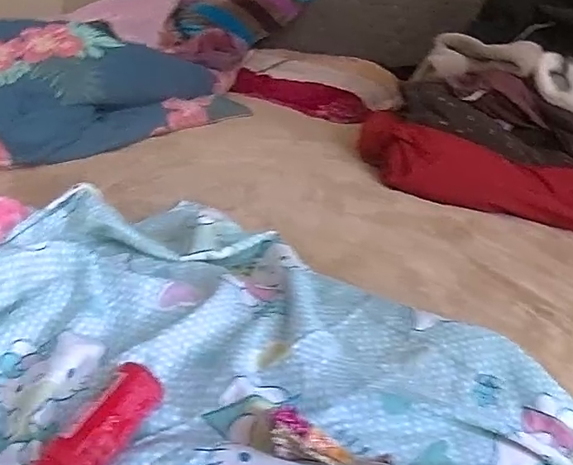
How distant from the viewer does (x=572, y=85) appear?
790 mm

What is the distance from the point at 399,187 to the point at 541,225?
0.230 m

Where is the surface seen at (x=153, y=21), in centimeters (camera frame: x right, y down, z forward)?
(-37.1, -57.0, 125.2)

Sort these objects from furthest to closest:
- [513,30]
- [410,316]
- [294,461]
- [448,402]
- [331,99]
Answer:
[331,99] → [513,30] → [410,316] → [448,402] → [294,461]

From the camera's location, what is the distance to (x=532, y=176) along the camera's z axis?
75.4 centimetres

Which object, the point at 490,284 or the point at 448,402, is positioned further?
the point at 490,284

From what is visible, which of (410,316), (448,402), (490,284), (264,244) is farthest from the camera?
(490,284)

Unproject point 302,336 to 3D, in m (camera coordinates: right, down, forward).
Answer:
(0.011, 0.074, 0.358)

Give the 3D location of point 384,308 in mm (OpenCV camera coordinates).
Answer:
(79, 61, 404)

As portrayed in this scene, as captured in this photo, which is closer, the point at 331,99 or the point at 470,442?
the point at 470,442

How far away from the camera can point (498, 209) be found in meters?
0.731

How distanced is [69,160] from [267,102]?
61.0 cm

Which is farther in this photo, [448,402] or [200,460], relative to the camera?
[448,402]

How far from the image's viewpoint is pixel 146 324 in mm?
360

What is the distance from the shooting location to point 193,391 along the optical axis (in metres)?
0.315

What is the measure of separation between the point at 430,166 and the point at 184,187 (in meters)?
0.359

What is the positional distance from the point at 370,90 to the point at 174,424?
113.2cm

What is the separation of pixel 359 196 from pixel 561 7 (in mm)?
639

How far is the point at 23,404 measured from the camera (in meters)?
0.281

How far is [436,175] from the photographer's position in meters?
0.743

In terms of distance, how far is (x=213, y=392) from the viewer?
31.4cm

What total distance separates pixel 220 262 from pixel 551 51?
774 millimetres

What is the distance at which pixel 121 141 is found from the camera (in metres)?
0.836
